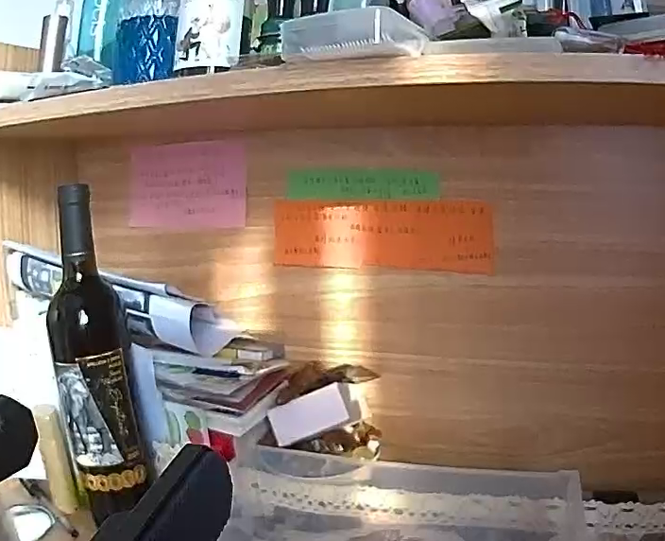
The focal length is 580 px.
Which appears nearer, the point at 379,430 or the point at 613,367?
the point at 613,367

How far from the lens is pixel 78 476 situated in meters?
0.489

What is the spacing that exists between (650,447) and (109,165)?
2.062 ft

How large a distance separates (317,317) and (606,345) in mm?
268

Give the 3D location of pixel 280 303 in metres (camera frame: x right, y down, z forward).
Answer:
(-0.052, 0.031, 0.569)

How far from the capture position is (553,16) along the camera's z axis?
0.907 feet

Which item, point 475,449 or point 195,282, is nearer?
point 475,449

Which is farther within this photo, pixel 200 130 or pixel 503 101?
pixel 200 130

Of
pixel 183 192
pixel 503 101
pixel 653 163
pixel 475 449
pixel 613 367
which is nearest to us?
pixel 503 101

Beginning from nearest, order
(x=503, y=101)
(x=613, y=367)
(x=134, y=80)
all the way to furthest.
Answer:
(x=503, y=101)
(x=134, y=80)
(x=613, y=367)

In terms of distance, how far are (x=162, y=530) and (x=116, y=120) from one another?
1.259 feet

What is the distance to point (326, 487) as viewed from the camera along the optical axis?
461 millimetres

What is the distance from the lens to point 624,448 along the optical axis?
1.538 feet

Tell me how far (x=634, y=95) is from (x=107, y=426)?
0.434 m

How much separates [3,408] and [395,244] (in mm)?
422

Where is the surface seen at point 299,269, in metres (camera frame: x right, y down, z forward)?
(-0.031, -0.001, 0.556)

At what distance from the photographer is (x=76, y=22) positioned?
47.3 centimetres

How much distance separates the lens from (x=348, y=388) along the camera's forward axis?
1.686 ft

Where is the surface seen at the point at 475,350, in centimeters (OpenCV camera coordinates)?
(12.7, 7.2, 50.8)

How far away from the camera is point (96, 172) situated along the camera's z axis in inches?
24.60

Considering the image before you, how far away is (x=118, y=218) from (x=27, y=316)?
14.8 centimetres

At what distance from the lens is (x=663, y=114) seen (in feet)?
1.158

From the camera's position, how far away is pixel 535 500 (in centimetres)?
41.4
